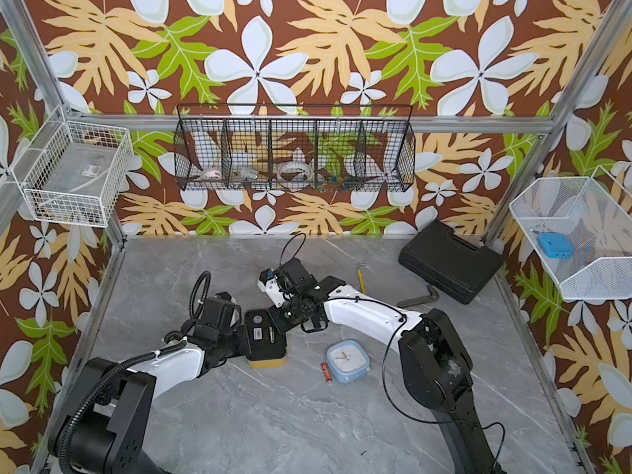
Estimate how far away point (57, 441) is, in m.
0.459
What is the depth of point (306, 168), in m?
0.993
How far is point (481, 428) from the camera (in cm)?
62.8
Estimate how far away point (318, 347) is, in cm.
98.4
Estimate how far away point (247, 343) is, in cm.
85.2
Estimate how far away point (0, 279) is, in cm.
74.5
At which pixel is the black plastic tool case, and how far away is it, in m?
(462, 267), 1.104 m
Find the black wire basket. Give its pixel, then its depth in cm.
(272, 145), 98.3 cm
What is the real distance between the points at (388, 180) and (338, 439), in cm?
70.4
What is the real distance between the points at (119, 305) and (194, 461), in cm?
47.7
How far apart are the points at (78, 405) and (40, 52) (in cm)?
77.3
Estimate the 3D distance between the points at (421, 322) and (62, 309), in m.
0.849
